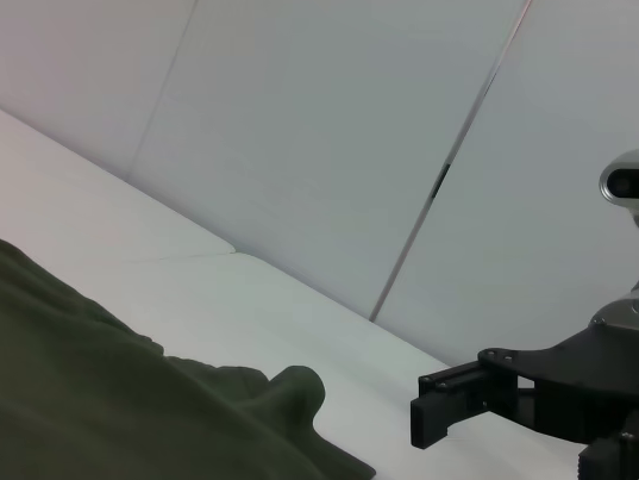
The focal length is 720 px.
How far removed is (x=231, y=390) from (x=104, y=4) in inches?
26.12

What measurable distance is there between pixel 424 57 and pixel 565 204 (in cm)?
22.4

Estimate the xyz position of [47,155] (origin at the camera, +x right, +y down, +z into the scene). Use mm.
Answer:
(-340, -106, 913)

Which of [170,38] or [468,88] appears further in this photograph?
[170,38]

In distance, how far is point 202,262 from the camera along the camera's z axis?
0.776 m

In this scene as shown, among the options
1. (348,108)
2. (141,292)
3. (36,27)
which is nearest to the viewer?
(141,292)

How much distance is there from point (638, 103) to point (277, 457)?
0.538 meters

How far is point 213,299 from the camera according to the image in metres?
0.681

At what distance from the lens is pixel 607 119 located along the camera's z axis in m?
0.745

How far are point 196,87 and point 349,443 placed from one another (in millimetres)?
557

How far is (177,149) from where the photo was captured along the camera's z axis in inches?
37.10

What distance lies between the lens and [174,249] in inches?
30.60

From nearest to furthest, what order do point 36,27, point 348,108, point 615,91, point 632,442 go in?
1. point 632,442
2. point 615,91
3. point 348,108
4. point 36,27

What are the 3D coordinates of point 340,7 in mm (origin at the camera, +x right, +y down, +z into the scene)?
(25, -272, 847)

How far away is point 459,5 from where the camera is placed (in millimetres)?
796

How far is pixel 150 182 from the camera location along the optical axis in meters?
0.961

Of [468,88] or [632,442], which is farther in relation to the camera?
[468,88]

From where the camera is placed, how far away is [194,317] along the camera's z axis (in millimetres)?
618

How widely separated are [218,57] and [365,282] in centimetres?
33.8

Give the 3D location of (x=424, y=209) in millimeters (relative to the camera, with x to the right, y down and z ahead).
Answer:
(119, -35, 824)

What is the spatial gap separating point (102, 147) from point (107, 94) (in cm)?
7.0

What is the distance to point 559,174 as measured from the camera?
0.766 meters

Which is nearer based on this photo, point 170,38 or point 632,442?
point 632,442
